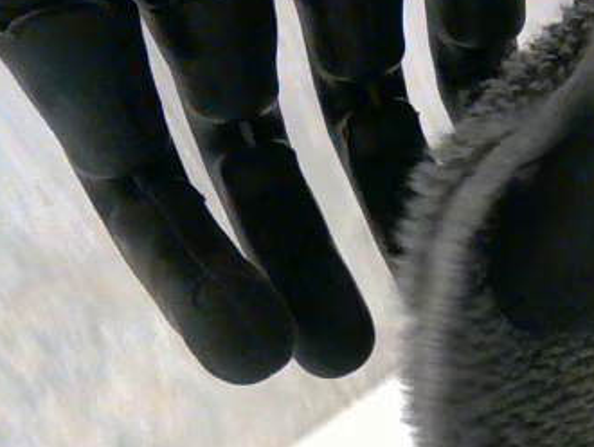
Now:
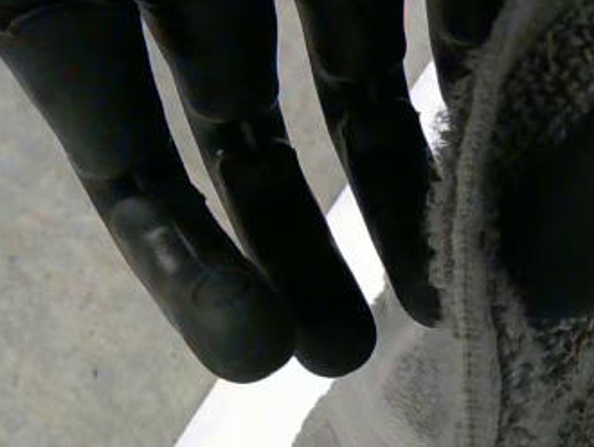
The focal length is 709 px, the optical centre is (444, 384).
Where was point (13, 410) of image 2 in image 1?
out of view
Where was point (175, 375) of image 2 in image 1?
out of view
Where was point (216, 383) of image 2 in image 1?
out of view
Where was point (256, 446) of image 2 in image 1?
out of view
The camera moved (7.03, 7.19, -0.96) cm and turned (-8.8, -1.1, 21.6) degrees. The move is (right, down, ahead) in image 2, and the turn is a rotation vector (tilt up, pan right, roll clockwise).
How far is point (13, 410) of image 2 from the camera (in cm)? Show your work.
Match in image 1: out of view, so can't triangulate
Depth ≈ 63.7 cm
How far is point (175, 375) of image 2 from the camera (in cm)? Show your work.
Match in image 1: out of view, so can't triangulate
Depth ≈ 70.3 cm
